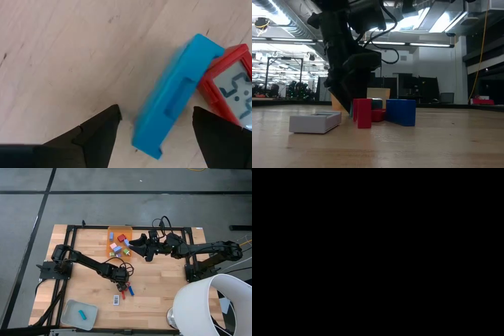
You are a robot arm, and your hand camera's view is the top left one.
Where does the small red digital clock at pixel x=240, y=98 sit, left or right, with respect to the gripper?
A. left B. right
B. right
